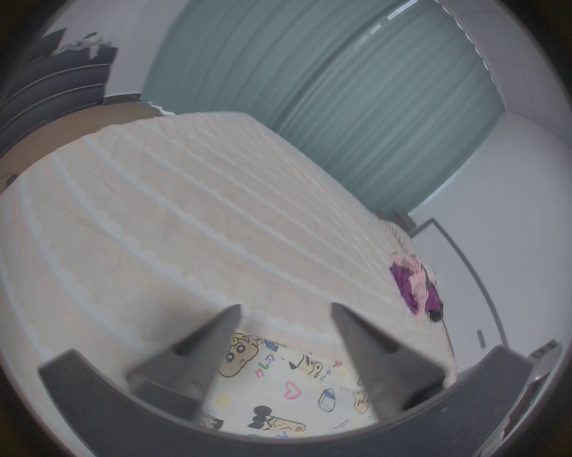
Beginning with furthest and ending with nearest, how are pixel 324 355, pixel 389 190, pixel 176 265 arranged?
pixel 389 190 > pixel 324 355 > pixel 176 265

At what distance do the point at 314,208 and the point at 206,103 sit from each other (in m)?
1.52

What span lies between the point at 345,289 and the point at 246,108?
1.53 m

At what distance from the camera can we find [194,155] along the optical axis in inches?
11.59

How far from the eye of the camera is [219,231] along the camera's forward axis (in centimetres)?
21.8

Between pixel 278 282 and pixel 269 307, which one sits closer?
pixel 269 307

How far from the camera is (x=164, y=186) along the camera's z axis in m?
0.20

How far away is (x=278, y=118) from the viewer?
3.835 ft

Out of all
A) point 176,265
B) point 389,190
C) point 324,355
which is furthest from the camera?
point 389,190

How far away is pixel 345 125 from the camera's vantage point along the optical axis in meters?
1.14

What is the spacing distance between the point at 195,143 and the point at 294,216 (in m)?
0.31

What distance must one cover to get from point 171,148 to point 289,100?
1.26 meters

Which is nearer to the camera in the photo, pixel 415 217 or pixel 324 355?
pixel 324 355

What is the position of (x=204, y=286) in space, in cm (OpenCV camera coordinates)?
(-9.0, 6.6, 15.7)

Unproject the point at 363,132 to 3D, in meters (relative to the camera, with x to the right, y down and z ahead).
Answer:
(0.704, -0.867, 1.157)

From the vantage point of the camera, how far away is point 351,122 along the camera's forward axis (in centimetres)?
111.8

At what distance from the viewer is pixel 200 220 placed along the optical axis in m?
0.21

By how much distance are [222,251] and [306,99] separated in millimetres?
1402

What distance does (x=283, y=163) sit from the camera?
608 mm

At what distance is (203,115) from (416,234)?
2.07 metres

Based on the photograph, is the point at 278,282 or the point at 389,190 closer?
the point at 278,282

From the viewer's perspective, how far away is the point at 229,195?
11.13 inches

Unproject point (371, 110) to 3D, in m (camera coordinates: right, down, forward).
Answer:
(0.743, -1.018, 1.021)
